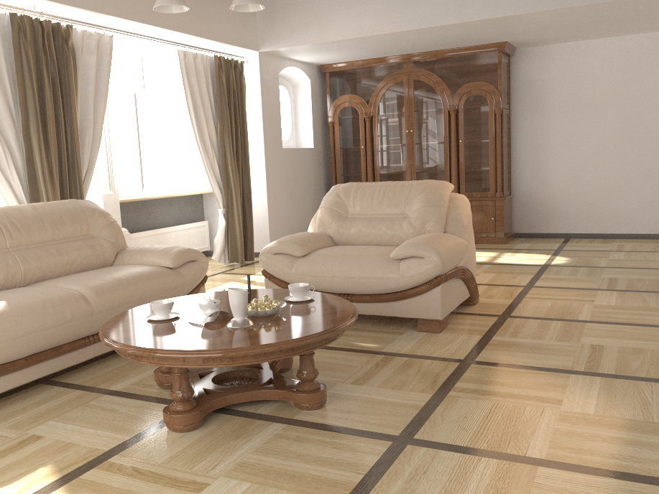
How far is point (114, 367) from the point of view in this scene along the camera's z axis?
3481 mm

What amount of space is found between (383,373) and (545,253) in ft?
13.4

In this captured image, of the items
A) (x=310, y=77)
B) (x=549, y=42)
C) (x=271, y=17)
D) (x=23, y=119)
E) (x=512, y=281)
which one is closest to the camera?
(x=23, y=119)

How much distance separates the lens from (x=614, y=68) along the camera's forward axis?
7303 mm

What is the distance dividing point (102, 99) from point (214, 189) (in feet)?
5.60

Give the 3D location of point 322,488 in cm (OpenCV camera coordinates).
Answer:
(-2, 80, 210)

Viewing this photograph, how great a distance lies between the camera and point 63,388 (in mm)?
3178

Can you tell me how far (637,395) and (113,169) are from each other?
469 centimetres

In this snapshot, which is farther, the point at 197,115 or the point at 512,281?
the point at 197,115

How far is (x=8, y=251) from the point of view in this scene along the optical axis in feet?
11.7

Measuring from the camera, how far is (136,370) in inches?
135

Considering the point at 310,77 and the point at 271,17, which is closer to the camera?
the point at 271,17

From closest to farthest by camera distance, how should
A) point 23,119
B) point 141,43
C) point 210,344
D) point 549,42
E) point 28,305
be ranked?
point 210,344, point 28,305, point 23,119, point 141,43, point 549,42

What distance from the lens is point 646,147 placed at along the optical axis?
7.28 m

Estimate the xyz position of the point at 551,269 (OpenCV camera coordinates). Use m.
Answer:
(2.00, 0.20, 5.79)

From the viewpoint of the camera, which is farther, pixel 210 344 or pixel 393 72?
pixel 393 72

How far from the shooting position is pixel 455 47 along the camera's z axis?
7.39 m

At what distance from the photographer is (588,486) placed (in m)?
2.05

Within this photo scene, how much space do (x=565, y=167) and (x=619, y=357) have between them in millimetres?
4823

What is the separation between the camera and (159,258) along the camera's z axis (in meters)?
4.05

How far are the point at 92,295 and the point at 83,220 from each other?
2.98 ft

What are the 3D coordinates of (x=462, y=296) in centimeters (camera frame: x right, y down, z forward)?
(89, 33, 429)

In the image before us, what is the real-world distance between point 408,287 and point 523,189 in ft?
14.9
